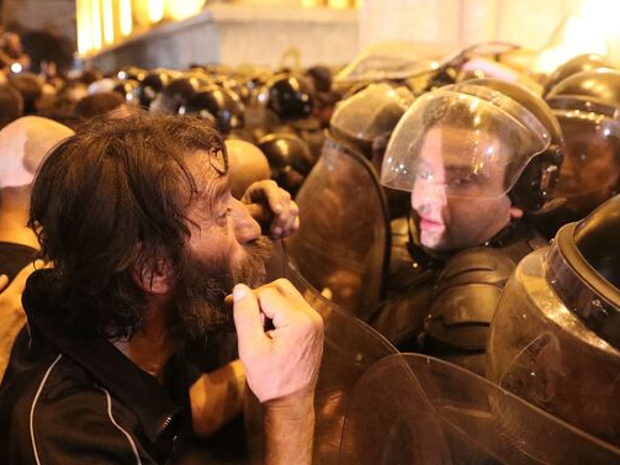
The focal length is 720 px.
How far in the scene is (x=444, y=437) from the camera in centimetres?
114

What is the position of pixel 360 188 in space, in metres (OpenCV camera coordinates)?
(0.20, -0.17, 2.80)

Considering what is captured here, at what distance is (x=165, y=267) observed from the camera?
4.80ft

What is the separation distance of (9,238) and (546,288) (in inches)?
72.4

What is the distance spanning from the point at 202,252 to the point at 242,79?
838cm

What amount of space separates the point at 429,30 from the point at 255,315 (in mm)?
9992

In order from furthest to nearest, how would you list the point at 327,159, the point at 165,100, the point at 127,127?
the point at 165,100 > the point at 327,159 > the point at 127,127

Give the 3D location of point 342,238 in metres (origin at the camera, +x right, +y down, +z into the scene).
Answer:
(0.13, 0.02, 2.84)

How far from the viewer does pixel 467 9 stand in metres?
10.9

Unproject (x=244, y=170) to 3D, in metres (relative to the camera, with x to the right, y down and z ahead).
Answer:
(-0.25, -0.23, 2.73)

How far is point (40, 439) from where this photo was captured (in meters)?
1.28

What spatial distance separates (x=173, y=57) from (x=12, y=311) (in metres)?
17.9

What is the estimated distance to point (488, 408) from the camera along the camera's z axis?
1073mm

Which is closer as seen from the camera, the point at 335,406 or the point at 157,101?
the point at 335,406

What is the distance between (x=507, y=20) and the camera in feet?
37.2

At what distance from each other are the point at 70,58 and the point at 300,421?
25246mm

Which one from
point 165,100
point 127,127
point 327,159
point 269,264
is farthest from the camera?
point 165,100

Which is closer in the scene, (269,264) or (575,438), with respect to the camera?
(575,438)

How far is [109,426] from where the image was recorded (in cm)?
131

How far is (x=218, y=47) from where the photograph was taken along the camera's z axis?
15225 millimetres

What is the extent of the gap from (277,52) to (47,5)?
30084 mm

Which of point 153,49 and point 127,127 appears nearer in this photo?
point 127,127

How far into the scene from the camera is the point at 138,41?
920 inches
